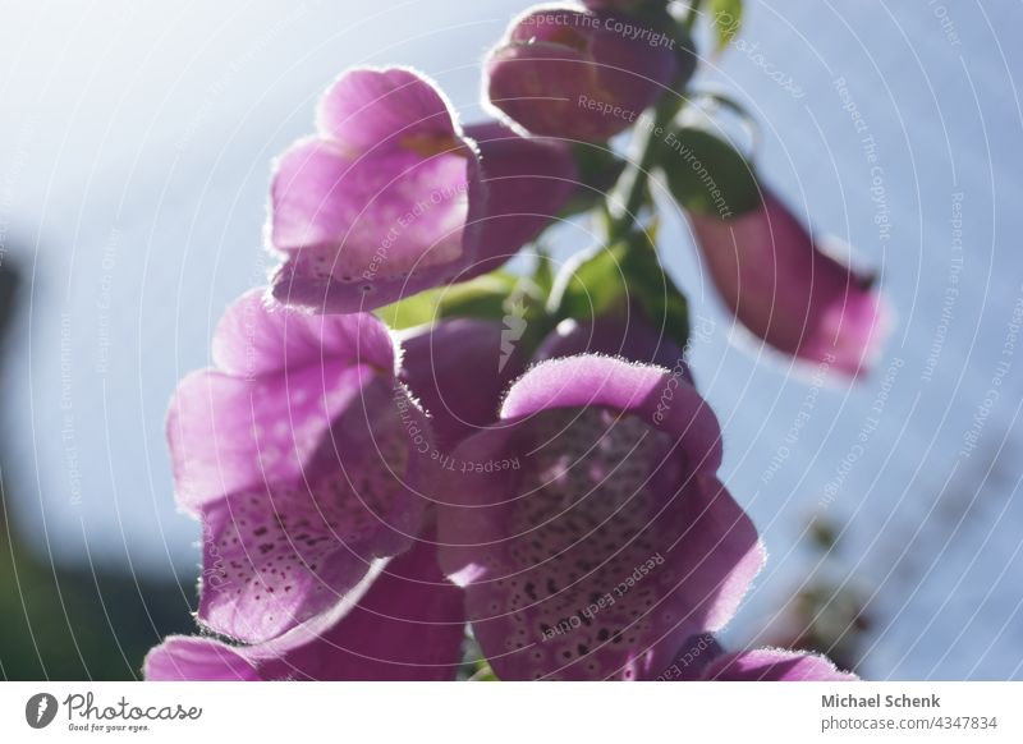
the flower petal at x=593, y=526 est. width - 3.4cm.
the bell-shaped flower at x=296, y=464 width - 2.9cm.
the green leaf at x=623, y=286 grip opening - 1.0cm.
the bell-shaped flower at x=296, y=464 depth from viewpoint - 17.4cm.
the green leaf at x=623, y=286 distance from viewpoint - 17.7cm.
